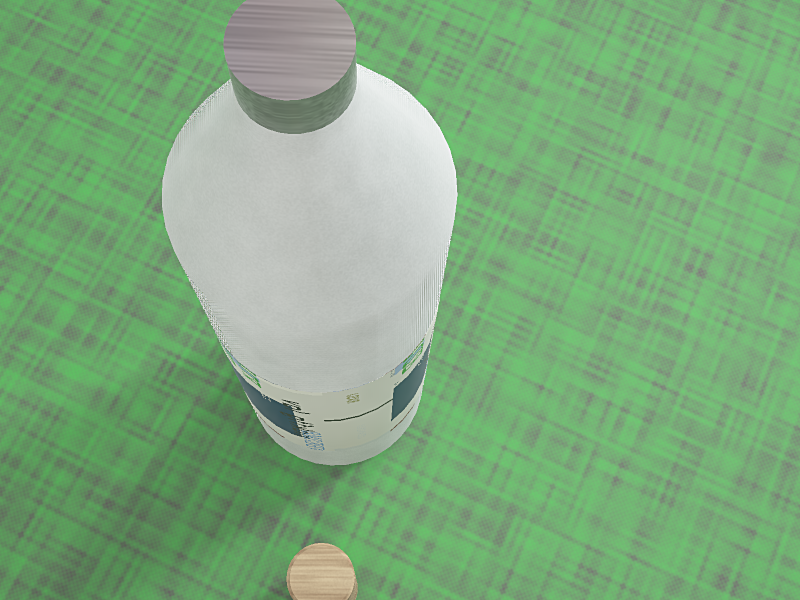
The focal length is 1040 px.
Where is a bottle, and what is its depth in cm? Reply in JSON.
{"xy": [314, 229], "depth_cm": 27.0}
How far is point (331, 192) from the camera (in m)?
0.263
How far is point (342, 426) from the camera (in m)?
0.427
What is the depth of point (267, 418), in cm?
45.6
